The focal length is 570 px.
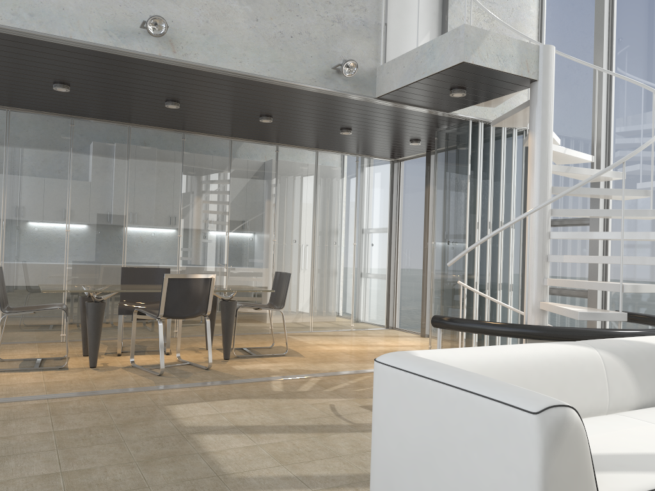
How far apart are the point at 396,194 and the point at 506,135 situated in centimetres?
266

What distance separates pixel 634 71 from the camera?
5.64 meters

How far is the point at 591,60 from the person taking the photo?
607cm

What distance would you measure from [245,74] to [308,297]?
4.10m

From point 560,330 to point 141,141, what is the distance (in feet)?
18.1

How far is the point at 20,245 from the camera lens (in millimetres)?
6542

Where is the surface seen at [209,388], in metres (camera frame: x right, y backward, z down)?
(-0.98, -4.69, 1.18)

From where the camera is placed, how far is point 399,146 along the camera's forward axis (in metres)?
7.92

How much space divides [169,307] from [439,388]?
3604 millimetres

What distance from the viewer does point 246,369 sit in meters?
5.52

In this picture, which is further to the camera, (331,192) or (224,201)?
(331,192)

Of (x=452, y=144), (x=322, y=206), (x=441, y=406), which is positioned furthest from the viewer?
(x=322, y=206)

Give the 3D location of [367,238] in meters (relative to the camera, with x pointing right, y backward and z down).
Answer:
(0.62, -8.78, -0.10)

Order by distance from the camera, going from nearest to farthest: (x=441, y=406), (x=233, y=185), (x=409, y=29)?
(x=441, y=406), (x=409, y=29), (x=233, y=185)

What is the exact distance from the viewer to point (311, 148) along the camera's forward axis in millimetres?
8297

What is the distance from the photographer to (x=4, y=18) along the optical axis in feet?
13.3

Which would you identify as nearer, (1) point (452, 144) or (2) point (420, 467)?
(2) point (420, 467)

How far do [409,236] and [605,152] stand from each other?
3442mm

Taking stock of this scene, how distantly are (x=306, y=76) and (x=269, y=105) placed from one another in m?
0.89

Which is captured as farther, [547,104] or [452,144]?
[452,144]

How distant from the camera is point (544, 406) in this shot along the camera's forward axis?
5.64 ft

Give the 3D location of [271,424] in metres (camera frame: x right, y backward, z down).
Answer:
(-0.37, -3.75, 1.19)

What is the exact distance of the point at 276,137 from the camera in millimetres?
7626
